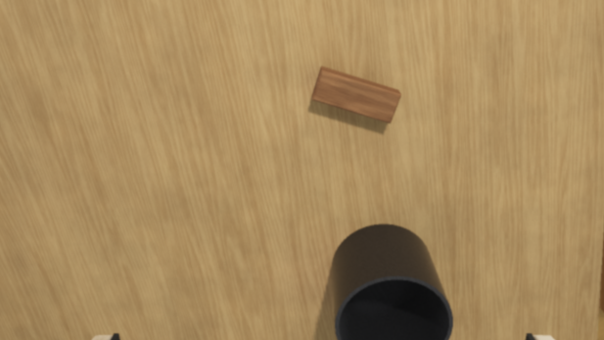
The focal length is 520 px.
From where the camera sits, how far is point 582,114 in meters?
0.41

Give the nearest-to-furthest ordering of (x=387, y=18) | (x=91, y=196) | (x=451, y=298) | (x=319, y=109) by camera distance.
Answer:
(x=387, y=18)
(x=319, y=109)
(x=91, y=196)
(x=451, y=298)

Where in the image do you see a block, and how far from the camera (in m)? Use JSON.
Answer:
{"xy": [355, 94], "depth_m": 0.393}

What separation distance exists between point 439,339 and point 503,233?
114 mm

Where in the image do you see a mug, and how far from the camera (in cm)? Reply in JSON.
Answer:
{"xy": [388, 300], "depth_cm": 48.1}

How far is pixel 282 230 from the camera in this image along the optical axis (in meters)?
0.46

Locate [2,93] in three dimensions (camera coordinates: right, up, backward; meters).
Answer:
(-0.240, 0.061, -0.417)

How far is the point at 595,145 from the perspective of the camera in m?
0.42

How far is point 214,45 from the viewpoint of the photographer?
1.310ft

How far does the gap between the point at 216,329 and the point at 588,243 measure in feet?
1.15

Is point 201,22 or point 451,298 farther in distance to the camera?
point 451,298

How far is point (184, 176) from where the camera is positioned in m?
0.44

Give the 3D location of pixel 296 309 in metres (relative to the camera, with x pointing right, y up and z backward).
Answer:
(-0.006, -0.131, -0.492)

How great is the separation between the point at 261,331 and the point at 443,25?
1.056ft

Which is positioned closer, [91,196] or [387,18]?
[387,18]

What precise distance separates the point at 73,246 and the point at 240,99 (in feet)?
0.68

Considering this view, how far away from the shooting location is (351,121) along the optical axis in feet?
1.38

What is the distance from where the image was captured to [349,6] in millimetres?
386

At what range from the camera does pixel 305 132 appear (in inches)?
16.72
